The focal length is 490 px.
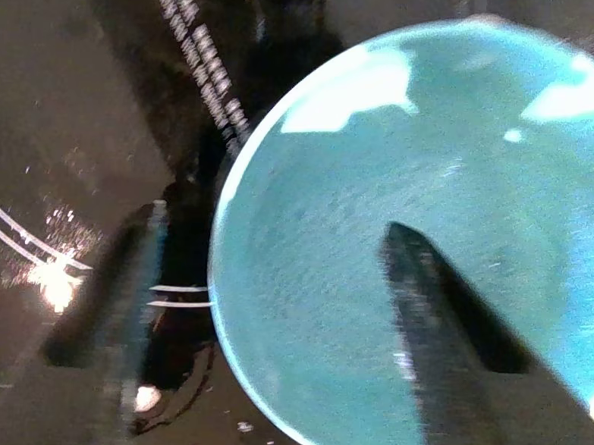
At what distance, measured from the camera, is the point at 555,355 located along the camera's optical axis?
15.5 cm

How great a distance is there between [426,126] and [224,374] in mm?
108

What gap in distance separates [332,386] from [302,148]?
0.076 meters

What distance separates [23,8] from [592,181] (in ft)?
0.575

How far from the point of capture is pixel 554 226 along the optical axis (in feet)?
0.514

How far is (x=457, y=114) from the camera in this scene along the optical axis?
0.490ft

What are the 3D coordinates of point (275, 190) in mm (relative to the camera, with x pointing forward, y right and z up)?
(150, -7, 10)

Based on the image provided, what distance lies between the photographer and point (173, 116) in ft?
0.517

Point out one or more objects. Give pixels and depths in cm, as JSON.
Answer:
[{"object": "teal-blue bowl", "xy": [444, 195], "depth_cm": 15.9}]

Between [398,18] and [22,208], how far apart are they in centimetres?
13.8

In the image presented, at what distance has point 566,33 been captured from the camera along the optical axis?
0.174m

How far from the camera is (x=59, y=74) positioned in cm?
14.9

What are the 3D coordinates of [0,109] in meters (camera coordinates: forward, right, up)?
(0.148, -0.096, 0.037)

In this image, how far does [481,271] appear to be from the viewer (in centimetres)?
16.3

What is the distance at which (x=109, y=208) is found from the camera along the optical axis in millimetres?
159
